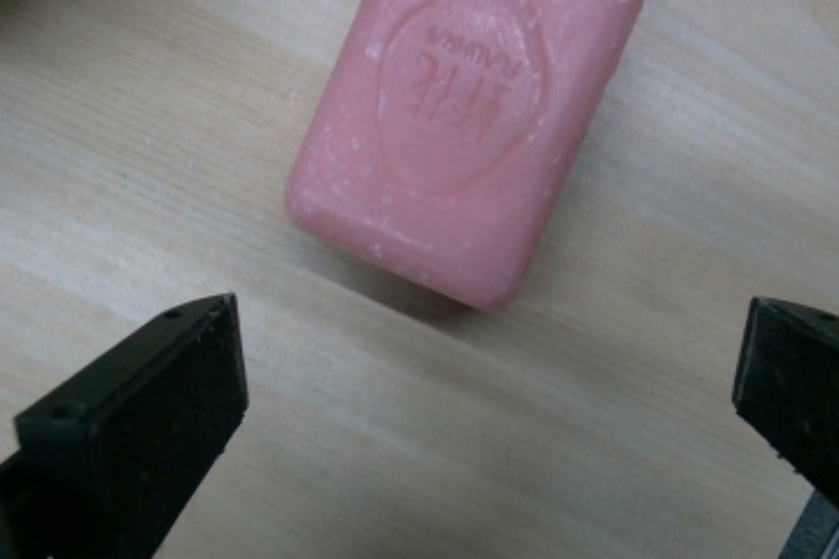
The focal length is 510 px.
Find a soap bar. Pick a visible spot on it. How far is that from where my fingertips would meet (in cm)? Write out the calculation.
Where the fingertips would meet: pixel (484, 308), depth ≈ 11.2 cm
Soap bar: pixel (464, 140), depth ≈ 9.9 cm
Forward = object depth − fingertip depth = 9.9 − 11.2 = -1.3 cm
Right of the fingertips ≈ -0.5 cm
Down from the fingertips ≈ -3.4 cm
Distance = √(forward² + right² + down²) = √((-1.3)² + (-0.5)² + (-3.4)²) = 3.7 cm
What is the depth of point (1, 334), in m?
0.135
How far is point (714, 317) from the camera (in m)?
0.128
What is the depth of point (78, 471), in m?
0.056
